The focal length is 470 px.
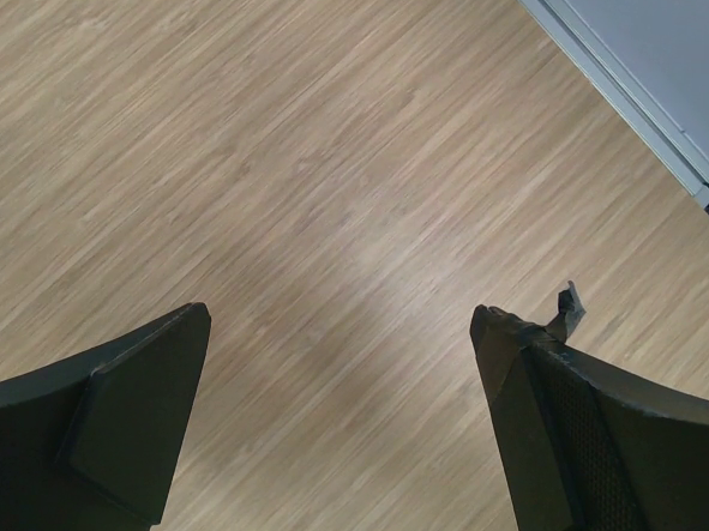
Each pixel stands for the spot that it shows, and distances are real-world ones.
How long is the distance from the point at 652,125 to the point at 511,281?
5.57 inches

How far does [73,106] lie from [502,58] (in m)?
0.22

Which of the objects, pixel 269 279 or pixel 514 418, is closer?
pixel 514 418

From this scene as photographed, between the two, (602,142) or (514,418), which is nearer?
(514,418)

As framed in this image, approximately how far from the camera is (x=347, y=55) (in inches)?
9.46

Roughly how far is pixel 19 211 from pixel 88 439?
185 millimetres

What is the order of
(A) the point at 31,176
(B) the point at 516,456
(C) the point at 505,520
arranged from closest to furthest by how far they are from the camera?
(B) the point at 516,456 < (A) the point at 31,176 < (C) the point at 505,520

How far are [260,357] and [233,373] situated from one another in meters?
0.01

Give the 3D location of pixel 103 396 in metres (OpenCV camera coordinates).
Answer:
(-0.047, 0.024, 0.086)

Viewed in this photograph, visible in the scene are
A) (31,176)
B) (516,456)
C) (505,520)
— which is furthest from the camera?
(505,520)

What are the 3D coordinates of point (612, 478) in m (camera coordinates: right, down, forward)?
(0.040, 0.033, 0.073)

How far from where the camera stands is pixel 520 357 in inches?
4.40

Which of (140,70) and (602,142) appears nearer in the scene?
(140,70)

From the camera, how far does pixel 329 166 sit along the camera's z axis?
23.7 centimetres

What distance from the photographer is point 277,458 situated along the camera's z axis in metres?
0.23

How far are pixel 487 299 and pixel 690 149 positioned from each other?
16.7 centimetres

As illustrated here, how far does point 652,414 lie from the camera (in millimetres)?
69

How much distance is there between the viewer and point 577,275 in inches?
9.88

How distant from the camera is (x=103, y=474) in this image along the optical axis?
0.09m

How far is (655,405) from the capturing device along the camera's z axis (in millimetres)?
77

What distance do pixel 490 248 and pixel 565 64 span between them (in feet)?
0.36

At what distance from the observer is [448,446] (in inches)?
9.39

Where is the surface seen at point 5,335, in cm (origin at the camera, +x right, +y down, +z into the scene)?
(-16.3, 3.3, 21.5)
